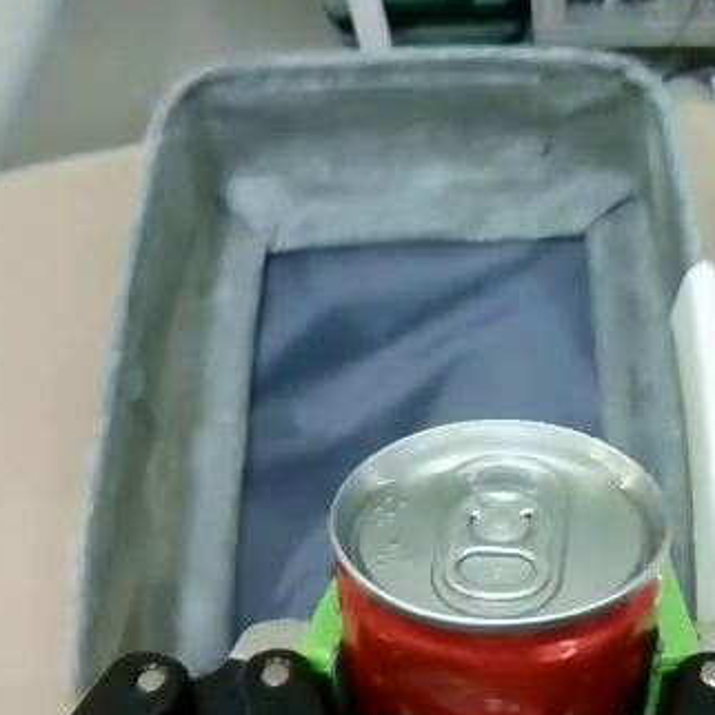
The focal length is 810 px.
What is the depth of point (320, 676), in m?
0.110
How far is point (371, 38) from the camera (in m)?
1.378
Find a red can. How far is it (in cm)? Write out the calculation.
Position in the image: (500, 545)
Edge pixels: (345, 633), (653, 633)
Size in the image = 653 - 345 = 308 px
Real size: about 4.7 cm
Depth = focal length * real size / size in the image = 810 * 4.7 / 308 = 12.4 cm
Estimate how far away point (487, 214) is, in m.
0.396
